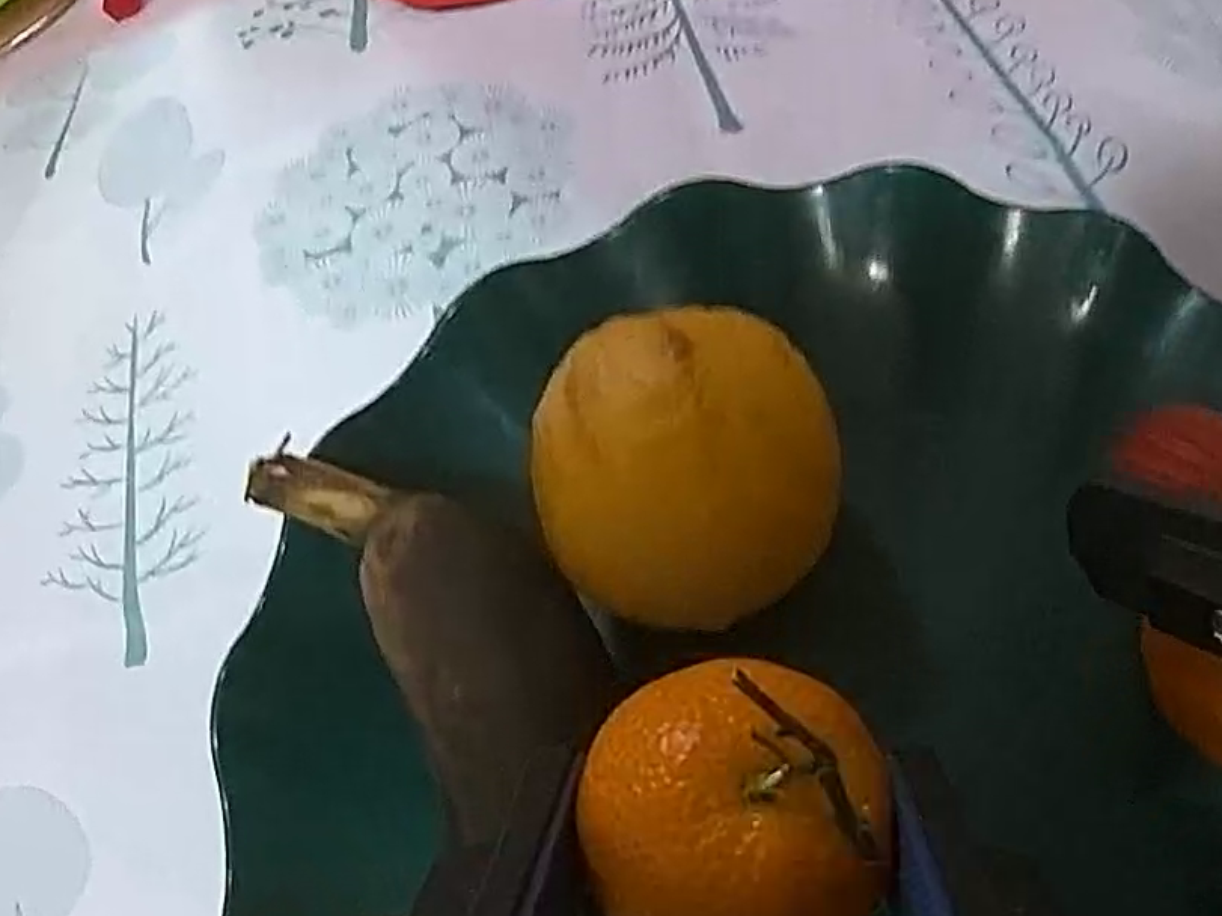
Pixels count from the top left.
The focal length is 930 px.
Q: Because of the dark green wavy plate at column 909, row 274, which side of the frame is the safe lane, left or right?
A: left
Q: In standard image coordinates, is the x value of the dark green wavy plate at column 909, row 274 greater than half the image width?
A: yes
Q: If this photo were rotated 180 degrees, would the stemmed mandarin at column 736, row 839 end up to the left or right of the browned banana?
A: left
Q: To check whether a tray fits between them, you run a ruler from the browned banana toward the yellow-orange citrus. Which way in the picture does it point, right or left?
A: right
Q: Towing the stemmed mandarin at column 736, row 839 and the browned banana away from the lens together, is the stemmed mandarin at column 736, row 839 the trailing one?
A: yes
